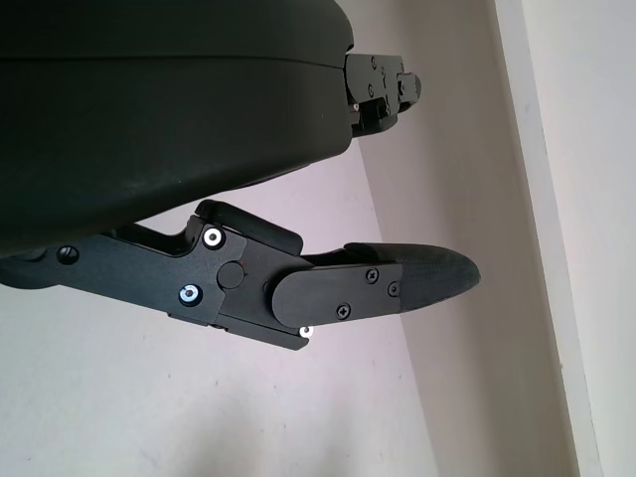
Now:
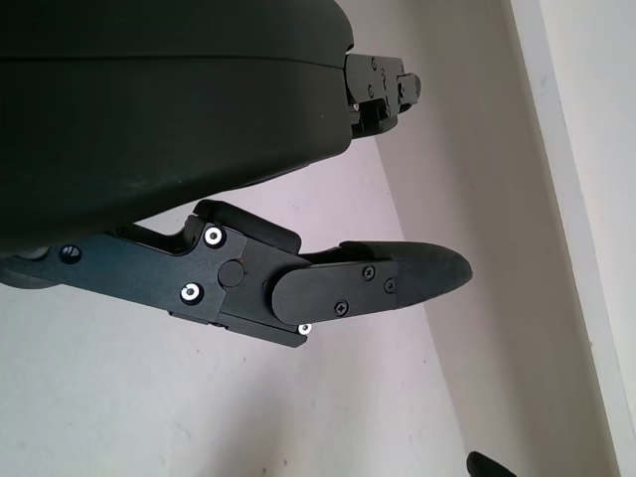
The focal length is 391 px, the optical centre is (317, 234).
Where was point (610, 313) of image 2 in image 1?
[581, 337]
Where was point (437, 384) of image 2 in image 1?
[412, 398]
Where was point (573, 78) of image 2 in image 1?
[555, 107]
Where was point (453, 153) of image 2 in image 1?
[437, 173]
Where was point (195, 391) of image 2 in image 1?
[163, 418]
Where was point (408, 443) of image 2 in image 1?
[380, 460]
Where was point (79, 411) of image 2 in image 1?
[38, 447]
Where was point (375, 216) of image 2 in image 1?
[357, 231]
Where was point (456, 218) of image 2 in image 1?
[437, 236]
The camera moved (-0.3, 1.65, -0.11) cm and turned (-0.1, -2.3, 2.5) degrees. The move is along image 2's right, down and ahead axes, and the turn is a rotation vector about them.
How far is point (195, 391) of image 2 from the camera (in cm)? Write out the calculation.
In image 1: (163, 418)
Lens distortion: small
Corrected for the turn = (163, 418) rotated by (0.1, 2.3, -2.5) degrees = (189, 421)
Parallax in y = 421 - 391 = 30 px
Pixels from centre = 421 - 234 = 187 px
Depth = (focal length · move down - pixels from centre · move ahead) / parallax = (391 · 1.65 - 187 · (-0.11)) / 30 = (645.15 - (-20.57)) / 30 = 665.72 / 30 = 22.2 cm
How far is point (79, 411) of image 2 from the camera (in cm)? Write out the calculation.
In image 1: (38, 447)
Lens distortion: small
Corrected for the turn = (38, 447) rotated by (0.1, 2.3, -2.5) degrees = (70, 452)
Parallax in y = 452 - 411 = 41 px
Pixels from centre = 452 - 234 = 218 px
Depth = (focal length · move down - pixels from centre · move ahead) / parallax = (391 · 1.65 - 218 · (-0.11)) / 41 = (645.15 - (-23.98)) / 41 = 669.13 / 41 = 16.3 cm
